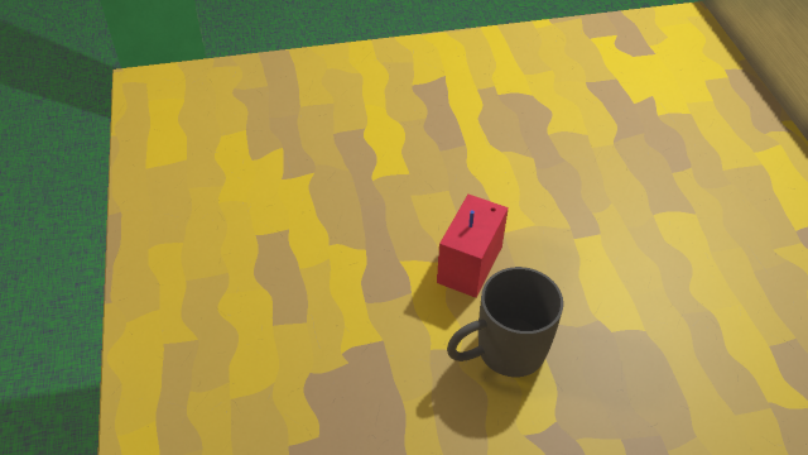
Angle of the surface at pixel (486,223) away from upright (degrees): 90°
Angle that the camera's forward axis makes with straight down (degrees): 41°
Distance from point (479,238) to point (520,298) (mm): 81 mm
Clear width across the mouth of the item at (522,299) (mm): 78 mm
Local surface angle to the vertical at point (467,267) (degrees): 0°
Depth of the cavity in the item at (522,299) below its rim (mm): 86 mm
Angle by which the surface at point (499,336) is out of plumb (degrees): 1°
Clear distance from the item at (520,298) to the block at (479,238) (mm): 34 mm
